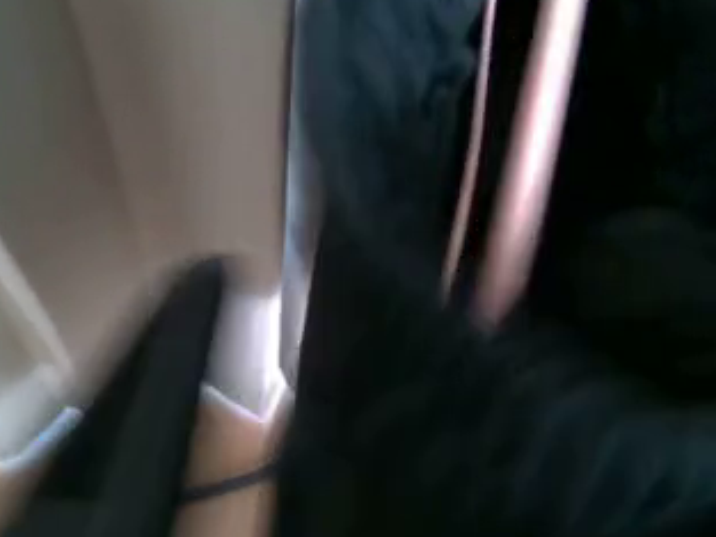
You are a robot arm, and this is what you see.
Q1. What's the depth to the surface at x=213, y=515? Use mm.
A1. Estimated at 1116 millimeters.

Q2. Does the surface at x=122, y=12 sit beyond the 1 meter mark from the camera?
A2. no

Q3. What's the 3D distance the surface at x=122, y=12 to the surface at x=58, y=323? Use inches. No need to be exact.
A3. Looks like 15 inches.

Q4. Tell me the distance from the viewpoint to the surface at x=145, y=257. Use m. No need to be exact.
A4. The camera is 0.77 meters from the surface at x=145, y=257.

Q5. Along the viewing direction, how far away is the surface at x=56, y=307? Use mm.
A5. I'd say 731 millimeters.

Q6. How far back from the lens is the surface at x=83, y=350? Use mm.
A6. I'd say 842 millimeters.

